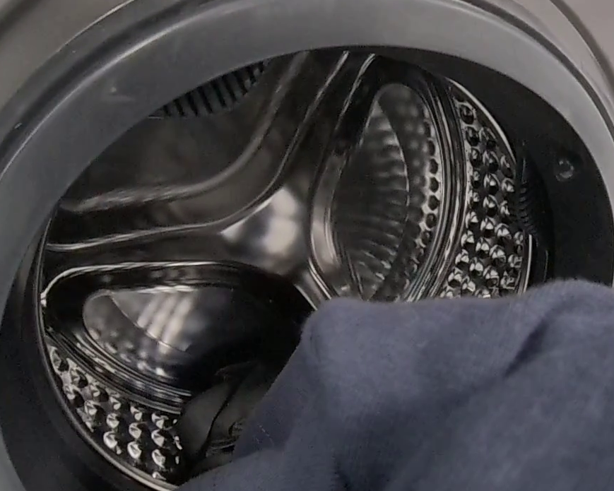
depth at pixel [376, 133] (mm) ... 412
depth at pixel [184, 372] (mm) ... 428
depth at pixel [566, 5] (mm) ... 97
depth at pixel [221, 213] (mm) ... 380
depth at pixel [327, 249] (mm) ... 423
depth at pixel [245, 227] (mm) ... 391
